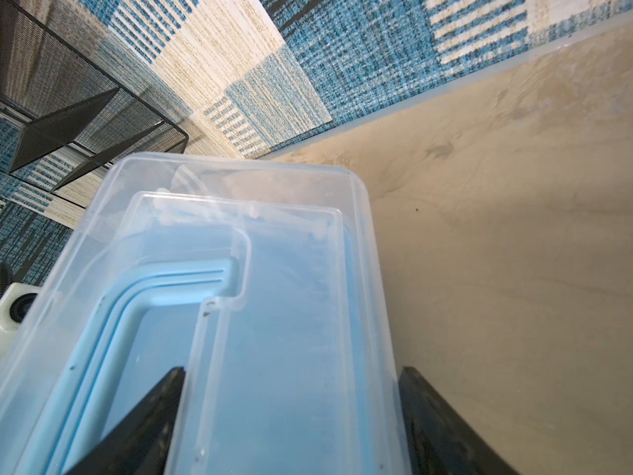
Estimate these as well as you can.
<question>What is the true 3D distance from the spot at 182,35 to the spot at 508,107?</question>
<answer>373 millimeters</answer>
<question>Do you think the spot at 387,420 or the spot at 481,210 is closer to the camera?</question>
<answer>the spot at 387,420</answer>
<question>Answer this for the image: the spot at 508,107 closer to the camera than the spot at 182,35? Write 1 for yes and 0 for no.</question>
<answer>1</answer>
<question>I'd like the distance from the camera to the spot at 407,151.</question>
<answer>268 millimeters</answer>
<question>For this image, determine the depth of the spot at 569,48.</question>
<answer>222 millimeters</answer>
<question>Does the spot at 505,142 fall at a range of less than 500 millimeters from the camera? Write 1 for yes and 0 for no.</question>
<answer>1</answer>
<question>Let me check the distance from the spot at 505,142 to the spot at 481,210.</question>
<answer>58 millimeters</answer>
